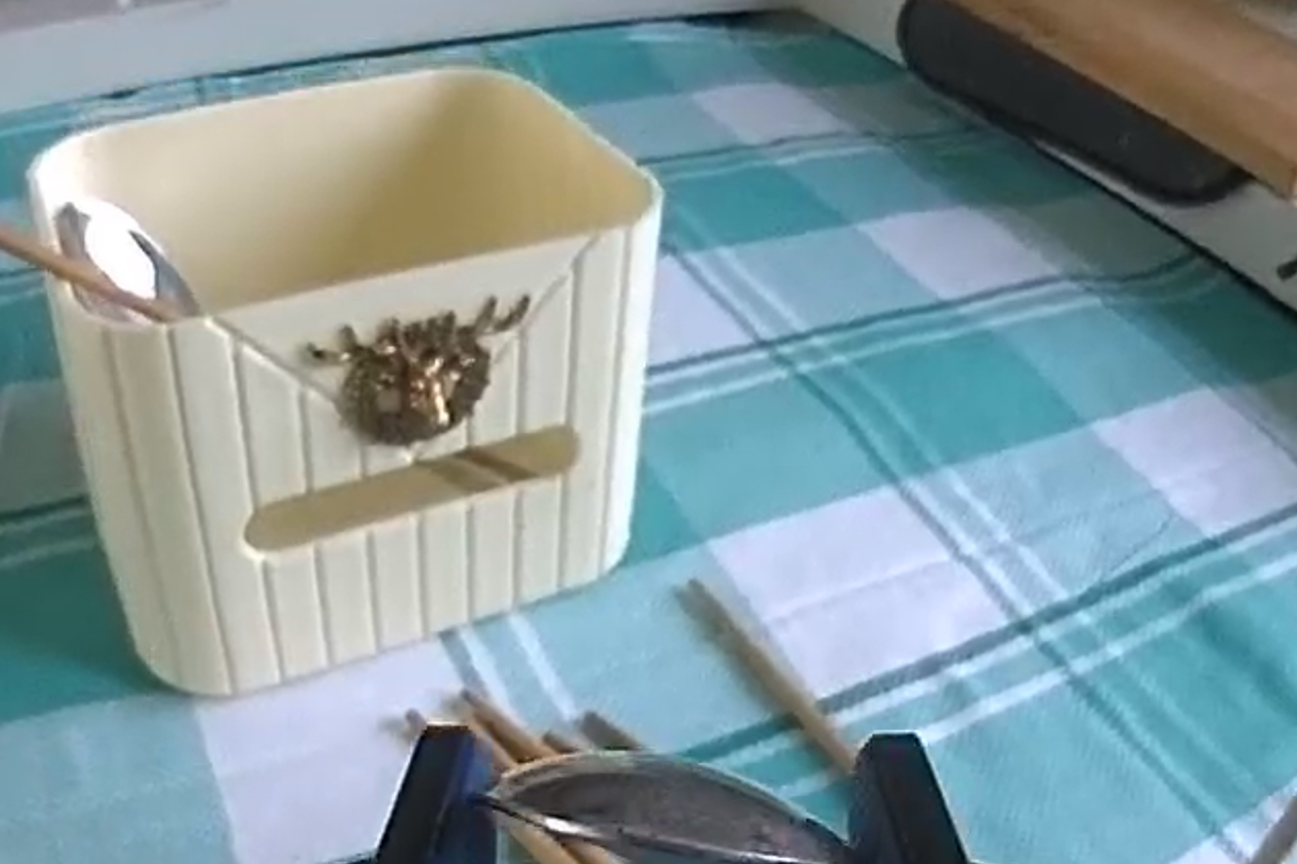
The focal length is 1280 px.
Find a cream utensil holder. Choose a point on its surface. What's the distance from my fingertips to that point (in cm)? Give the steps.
Where the fingertips would meet: at (660, 777), depth ≈ 13.1 cm
Cream utensil holder: at (267, 537), depth ≈ 31.9 cm
Ahead = object depth − fingertip depth = 31.9 − 13.1 = 18.8 cm
Right of the fingertips ≈ -10.2 cm
Down from the fingertips ≈ -1.1 cm
Straight-line distance = √(ahead² + right² + down²) = √(18.8² + (-10.2)² + (-1.1)²) = 21.4 cm
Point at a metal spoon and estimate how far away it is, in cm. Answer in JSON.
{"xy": [702, 834], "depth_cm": 10.4}
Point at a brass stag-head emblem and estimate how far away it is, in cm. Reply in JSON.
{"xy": [417, 378], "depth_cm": 30.7}
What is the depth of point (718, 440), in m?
0.46
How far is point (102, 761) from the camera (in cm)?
31.5
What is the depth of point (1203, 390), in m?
0.51
